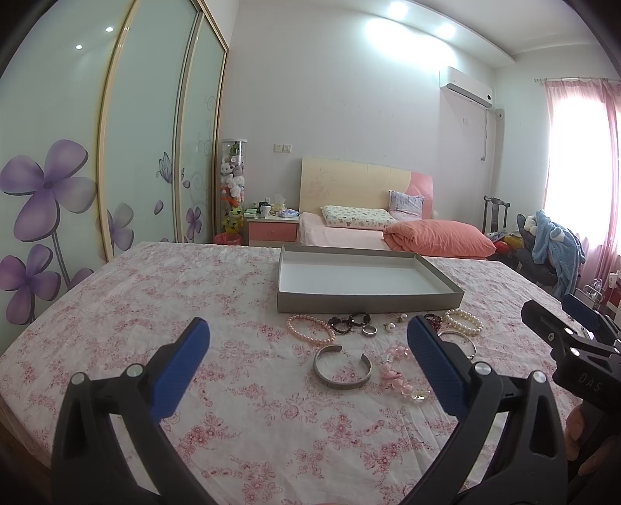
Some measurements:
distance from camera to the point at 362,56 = 189 centimeters.
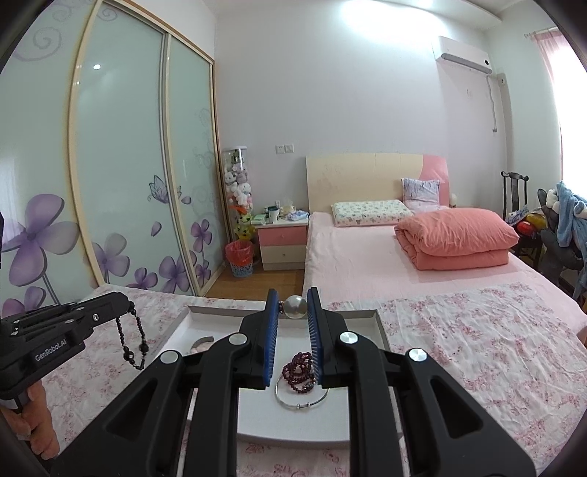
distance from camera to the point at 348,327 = 32 centimeters.
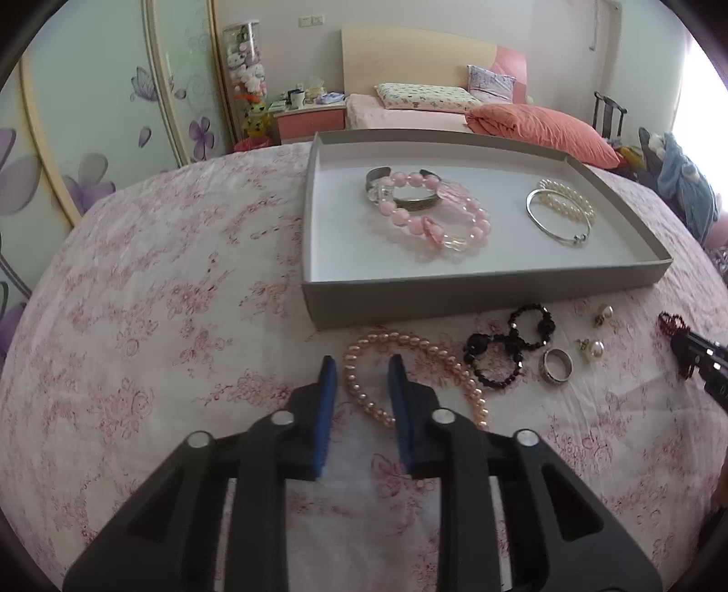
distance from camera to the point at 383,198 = 19 centimeters.
